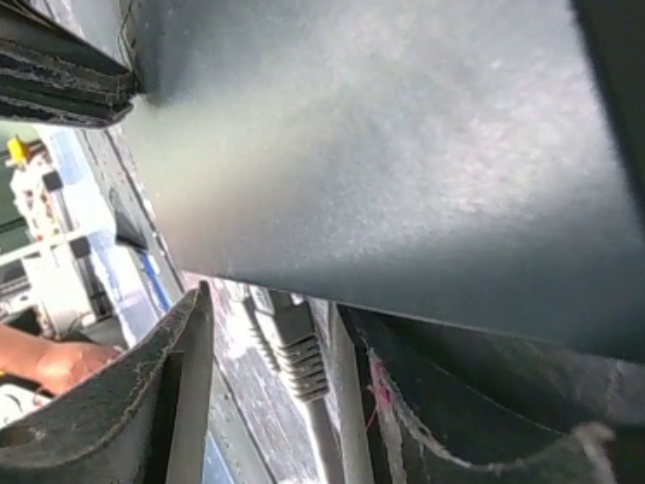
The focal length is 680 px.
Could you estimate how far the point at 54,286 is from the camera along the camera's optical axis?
1085 millimetres

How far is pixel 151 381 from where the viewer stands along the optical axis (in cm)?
9.4

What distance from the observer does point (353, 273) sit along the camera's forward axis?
8.2cm

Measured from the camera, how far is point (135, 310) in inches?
23.54

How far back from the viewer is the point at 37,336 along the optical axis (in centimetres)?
106.1

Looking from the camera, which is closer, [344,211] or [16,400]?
[344,211]

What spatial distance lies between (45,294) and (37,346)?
0.395 feet

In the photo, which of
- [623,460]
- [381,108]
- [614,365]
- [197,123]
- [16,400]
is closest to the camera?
[623,460]

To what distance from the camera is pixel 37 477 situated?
4.5 centimetres

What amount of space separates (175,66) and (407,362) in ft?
0.201

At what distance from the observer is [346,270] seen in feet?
0.272

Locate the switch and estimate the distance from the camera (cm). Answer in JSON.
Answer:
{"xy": [424, 57], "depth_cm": 5.2}

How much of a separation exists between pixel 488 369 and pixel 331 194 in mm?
48

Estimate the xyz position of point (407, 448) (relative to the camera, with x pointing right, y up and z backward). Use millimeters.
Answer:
(9, -23, -75)

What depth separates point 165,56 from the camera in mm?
116

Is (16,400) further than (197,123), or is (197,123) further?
(16,400)

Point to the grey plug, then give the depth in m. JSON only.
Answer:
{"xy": [289, 343], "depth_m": 0.160}

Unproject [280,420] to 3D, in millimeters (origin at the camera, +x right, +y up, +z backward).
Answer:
(-16, -69, -264)

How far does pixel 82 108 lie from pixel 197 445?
69 millimetres
